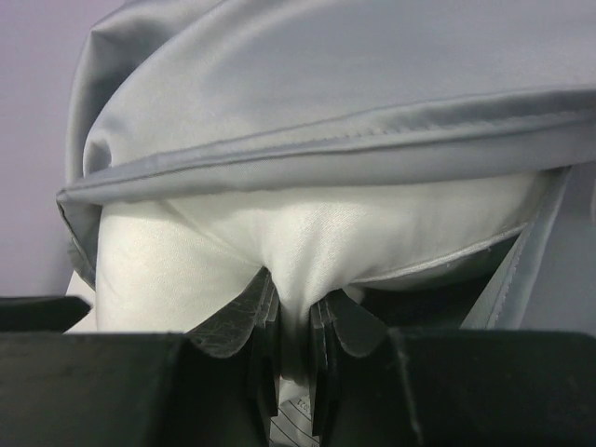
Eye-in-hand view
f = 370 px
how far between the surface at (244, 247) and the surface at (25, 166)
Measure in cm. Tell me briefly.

Around 64.5 cm.

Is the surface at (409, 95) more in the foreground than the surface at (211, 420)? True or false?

False

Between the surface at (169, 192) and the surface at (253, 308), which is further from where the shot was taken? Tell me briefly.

The surface at (169, 192) is further away.

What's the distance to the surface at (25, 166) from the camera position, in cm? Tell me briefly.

Somewhere near 60.1 cm.

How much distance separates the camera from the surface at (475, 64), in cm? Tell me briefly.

11.4 cm.

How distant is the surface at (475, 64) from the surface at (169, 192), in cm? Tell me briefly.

Approximately 11.2 cm.

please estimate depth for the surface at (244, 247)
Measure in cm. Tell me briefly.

The surface at (244, 247) sits about 13.2 cm away.

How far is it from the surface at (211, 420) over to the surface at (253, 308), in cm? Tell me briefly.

Just about 5.0 cm.

